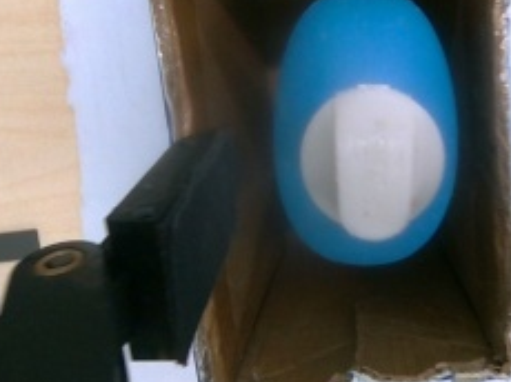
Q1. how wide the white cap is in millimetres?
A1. 32 millimeters

